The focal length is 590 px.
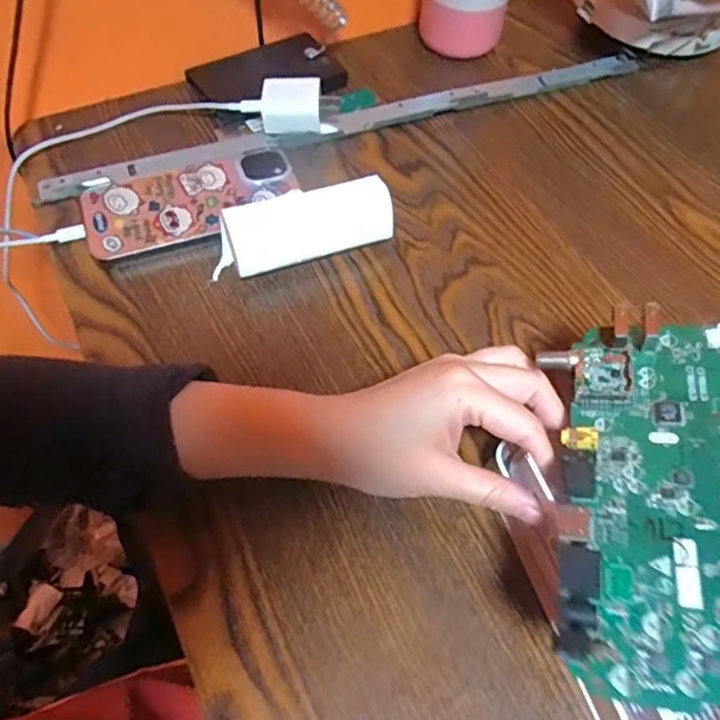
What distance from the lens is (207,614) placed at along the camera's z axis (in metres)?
0.271

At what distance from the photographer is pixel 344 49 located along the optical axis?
50.4 centimetres

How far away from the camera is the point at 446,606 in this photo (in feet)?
0.899

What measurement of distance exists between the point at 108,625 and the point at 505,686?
0.643 metres

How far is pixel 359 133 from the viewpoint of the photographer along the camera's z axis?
44.7 cm

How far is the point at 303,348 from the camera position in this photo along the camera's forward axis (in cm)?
35.0

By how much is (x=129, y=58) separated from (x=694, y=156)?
460mm

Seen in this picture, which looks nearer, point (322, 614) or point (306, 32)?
point (322, 614)

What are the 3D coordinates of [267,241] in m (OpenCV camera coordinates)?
(-0.058, -0.074, 0.365)

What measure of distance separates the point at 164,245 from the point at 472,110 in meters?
0.269

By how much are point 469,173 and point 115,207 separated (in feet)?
0.826

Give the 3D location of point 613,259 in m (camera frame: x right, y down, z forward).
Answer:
(0.170, -0.068, 0.393)

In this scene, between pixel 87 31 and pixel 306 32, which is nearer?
pixel 87 31

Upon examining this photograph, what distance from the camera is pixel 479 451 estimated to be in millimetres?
318

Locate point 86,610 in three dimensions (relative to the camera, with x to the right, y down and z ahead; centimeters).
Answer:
(-34.6, 31.8, 74.2)

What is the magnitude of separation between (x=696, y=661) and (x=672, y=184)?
0.352 meters

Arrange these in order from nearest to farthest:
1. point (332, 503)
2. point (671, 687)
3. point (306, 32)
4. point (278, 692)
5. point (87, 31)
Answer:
point (671, 687) < point (278, 692) < point (332, 503) < point (87, 31) < point (306, 32)

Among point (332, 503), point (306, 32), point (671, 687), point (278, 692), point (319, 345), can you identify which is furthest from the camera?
point (306, 32)

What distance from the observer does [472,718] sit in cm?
25.1

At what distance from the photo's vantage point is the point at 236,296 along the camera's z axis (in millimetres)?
370

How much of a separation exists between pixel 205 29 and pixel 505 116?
0.884ft

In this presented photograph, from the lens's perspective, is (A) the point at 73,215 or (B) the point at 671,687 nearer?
(B) the point at 671,687

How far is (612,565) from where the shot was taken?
0.743 ft
